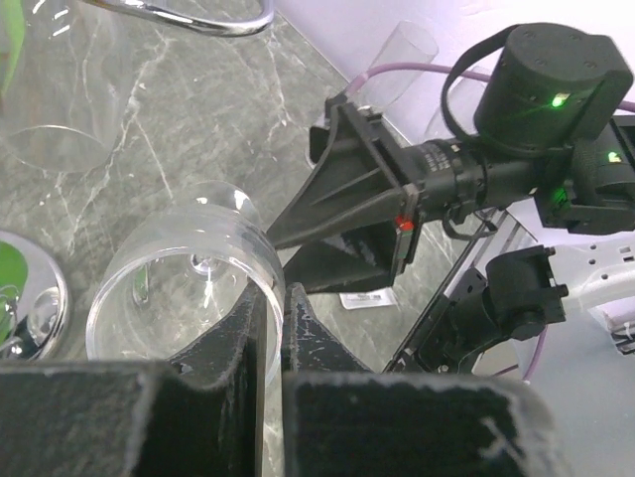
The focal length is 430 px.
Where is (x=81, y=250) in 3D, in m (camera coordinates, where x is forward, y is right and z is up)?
(0.389, -0.221, -0.012)

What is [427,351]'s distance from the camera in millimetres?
514

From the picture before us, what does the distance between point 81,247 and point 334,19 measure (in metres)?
0.60

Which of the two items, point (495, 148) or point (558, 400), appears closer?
point (495, 148)

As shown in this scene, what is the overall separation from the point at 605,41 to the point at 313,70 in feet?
1.71

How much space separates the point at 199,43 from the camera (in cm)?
61.4

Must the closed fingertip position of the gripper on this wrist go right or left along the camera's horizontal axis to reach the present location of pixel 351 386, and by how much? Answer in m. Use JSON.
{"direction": "right", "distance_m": 0.016}

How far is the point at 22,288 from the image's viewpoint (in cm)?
33.4

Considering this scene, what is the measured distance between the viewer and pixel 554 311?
0.45 metres

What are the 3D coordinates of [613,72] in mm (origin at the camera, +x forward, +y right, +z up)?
(242, 163, 92)

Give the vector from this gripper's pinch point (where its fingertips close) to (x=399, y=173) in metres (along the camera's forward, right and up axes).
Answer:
(0.119, 0.063, 0.058)

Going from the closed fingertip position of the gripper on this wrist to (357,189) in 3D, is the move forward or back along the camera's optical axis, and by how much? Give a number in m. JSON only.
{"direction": "forward", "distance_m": 0.112}

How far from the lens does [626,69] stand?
243 mm

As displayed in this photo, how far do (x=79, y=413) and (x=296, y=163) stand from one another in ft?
1.85

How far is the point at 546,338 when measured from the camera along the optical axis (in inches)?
25.33

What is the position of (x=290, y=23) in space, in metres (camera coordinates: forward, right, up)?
(0.754, -0.049, 0.380)

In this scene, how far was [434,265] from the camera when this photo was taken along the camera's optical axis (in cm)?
61.0

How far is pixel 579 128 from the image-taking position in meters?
0.27

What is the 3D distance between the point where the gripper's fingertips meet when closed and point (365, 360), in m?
0.35

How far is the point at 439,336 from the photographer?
53.3cm

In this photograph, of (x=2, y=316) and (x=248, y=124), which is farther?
(x=248, y=124)

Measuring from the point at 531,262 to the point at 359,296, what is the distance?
0.624ft

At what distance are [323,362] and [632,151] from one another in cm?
30.2

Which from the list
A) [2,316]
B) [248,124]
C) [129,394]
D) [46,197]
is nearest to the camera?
[129,394]

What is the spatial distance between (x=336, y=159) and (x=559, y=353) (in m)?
0.54

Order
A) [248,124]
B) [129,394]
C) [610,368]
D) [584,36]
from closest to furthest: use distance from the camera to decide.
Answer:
[129,394] < [584,36] < [248,124] < [610,368]

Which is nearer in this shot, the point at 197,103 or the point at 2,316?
the point at 2,316
